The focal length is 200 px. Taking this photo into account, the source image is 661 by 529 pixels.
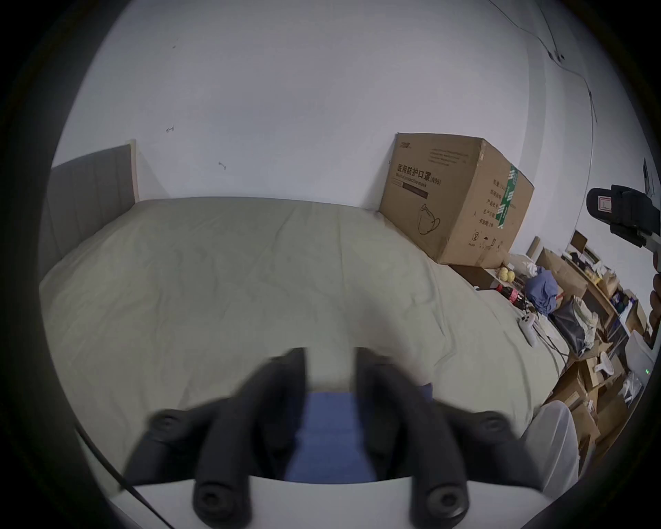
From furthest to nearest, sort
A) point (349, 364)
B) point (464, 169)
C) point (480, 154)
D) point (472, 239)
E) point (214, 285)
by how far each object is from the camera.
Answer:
point (472, 239) → point (464, 169) → point (480, 154) → point (214, 285) → point (349, 364)

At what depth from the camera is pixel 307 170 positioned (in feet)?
3.145

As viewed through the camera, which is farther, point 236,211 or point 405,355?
point 236,211

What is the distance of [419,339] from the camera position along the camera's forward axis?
1.154 ft

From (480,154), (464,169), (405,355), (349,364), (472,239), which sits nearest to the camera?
(349,364)

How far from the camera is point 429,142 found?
0.692 meters

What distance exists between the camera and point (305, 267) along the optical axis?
485 millimetres

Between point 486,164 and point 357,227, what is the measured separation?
0.578m

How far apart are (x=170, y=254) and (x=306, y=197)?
30.71 inches

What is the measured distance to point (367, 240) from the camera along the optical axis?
2.331ft

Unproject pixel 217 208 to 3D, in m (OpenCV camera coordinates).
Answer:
(-0.500, -0.251, 0.743)

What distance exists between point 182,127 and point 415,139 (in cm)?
120.2

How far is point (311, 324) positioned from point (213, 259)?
1.006 feet

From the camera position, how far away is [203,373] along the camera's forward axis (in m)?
0.212

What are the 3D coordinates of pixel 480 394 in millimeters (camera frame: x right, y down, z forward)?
(283, 245, 243)

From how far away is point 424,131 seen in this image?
0.926 meters

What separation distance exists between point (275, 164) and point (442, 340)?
1026 mm

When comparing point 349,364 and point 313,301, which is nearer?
point 349,364

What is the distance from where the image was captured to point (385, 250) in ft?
2.199

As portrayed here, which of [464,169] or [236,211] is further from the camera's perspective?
[236,211]

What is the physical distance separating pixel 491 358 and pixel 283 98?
4.161 feet

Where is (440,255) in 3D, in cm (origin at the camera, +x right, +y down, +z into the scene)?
(42.1, -3.6, 67.3)

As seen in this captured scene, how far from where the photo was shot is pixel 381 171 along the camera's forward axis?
1.040 meters
